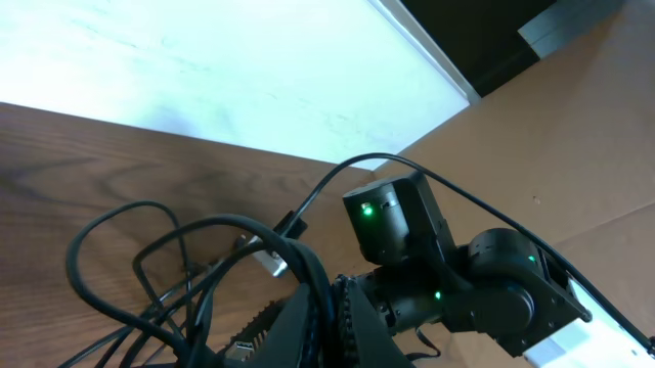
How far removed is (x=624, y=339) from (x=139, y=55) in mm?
521

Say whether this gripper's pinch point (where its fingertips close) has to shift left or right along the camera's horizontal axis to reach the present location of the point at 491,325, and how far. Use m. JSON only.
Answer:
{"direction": "right", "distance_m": 0.108}

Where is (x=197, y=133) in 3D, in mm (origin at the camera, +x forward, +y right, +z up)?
(570, -228, 88)

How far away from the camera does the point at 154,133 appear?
0.517 m

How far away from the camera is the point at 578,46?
0.771 metres

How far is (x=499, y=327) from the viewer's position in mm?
215

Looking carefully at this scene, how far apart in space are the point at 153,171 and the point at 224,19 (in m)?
0.237

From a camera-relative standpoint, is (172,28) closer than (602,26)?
Yes

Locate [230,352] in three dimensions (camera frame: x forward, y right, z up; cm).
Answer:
(27.1, -8.1, -13.8)

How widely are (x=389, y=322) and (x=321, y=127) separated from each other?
1.722ft

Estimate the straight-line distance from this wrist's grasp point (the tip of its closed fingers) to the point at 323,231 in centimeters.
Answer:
63.4

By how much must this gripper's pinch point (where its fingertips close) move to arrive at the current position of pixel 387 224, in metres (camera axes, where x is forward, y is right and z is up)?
(0.153, 0.044, 0.004)

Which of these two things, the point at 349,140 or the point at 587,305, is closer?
the point at 587,305

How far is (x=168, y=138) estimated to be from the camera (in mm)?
534

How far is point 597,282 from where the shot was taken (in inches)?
29.25

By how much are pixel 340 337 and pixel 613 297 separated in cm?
92.4

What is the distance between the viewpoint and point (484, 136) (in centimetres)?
88.7

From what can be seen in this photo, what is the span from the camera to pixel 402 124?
0.874m

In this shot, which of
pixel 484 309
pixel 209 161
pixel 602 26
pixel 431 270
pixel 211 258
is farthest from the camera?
pixel 602 26

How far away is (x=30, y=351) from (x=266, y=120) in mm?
446

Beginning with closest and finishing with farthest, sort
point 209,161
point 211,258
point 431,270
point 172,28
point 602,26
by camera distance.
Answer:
point 431,270 → point 172,28 → point 211,258 → point 209,161 → point 602,26

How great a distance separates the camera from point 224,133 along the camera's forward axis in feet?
1.975

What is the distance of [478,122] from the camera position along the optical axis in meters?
0.898

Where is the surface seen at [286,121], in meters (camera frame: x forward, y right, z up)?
(0.647, -0.085, 0.123)

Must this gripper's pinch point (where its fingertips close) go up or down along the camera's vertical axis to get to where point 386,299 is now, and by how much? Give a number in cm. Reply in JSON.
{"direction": "down", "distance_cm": 5.5}

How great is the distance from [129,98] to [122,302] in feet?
0.861
